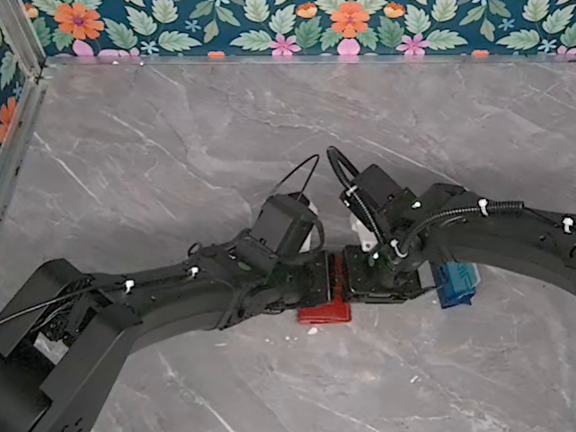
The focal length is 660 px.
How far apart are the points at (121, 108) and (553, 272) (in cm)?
83.7
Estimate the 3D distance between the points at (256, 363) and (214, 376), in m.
0.058
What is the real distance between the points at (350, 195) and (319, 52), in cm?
52.9
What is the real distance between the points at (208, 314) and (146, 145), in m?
0.537
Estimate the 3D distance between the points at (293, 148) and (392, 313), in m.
0.325
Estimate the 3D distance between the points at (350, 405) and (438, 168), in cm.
40.2
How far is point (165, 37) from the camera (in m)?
1.236
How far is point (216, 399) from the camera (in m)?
0.858
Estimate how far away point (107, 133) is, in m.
1.139
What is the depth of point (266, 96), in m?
1.179
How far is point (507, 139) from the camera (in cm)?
112.4
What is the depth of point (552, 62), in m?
1.263
